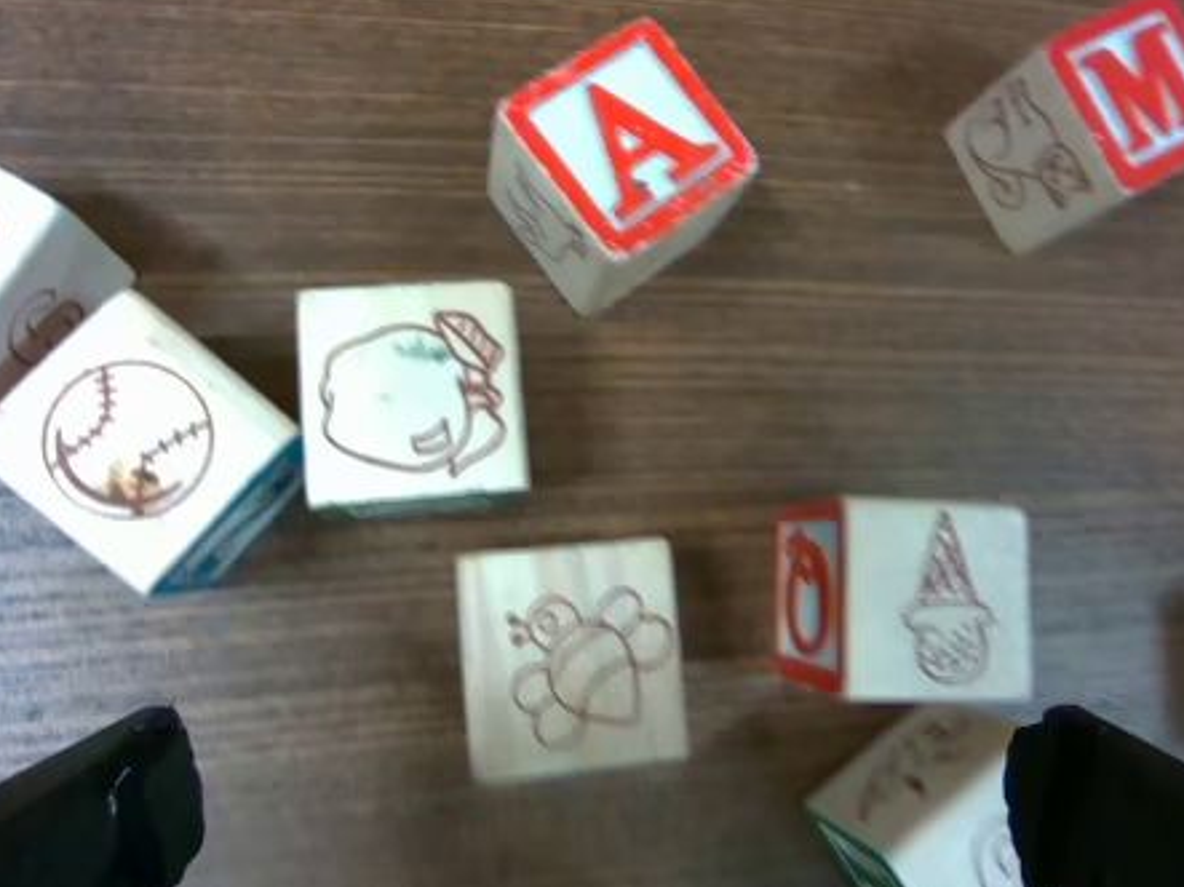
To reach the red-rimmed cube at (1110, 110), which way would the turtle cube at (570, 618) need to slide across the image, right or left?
Right.
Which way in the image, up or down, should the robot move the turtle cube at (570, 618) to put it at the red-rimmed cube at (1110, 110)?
Up.
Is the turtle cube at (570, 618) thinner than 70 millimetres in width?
Yes.
